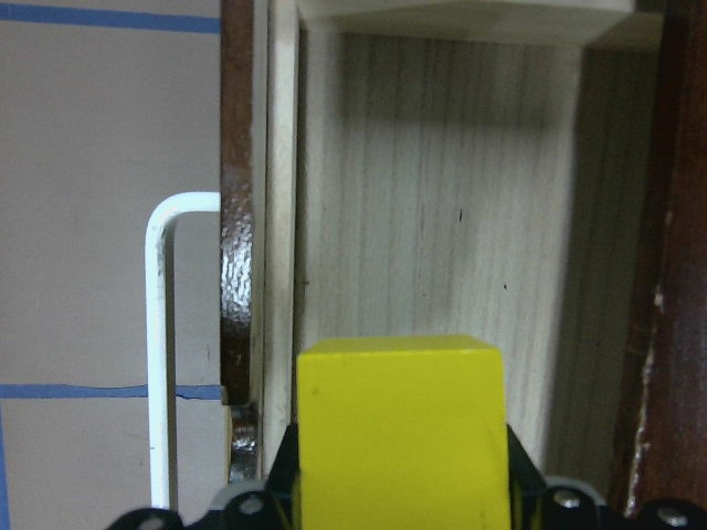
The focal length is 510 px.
<question>Which is at less depth: point (x=634, y=427) or point (x=202, y=322)? Use a full sentence.</question>
<answer>Of the two, point (x=634, y=427) and point (x=202, y=322), the one nearest the camera is point (x=634, y=427).</answer>
<question>Between point (x=37, y=328) and point (x=527, y=101), which is at greater depth? Use a full sentence.</question>
<answer>Ranking point (x=37, y=328) and point (x=527, y=101) by depth, the farther comes out as point (x=37, y=328).</answer>
<question>how about point (x=333, y=205), is it farther than 47 cm from the camera
Write 1 for yes and 0 for no.</question>
<answer>0</answer>
<question>From the camera, how far is point (x=38, y=493)? Tell me briefly.</question>
<answer>In camera coordinates, point (x=38, y=493) has a depth of 35.6 cm.</answer>
<question>Need depth of point (x=415, y=314) from the camera. Tell me briefly.</question>
<answer>By my estimate, point (x=415, y=314) is 23.3 cm from the camera.</answer>
<question>what's the real distance point (x=37, y=328) to point (x=634, y=427)
Use a full sentence.</question>
<answer>Measured in 3D, the distance from point (x=37, y=328) to point (x=634, y=427) is 34.6 cm.</answer>
<question>Measure how far point (x=333, y=205) and point (x=202, y=322) are from each other. Tell me briefly.</question>
<answer>distance from point (x=333, y=205) to point (x=202, y=322) is roughly 17.4 cm</answer>
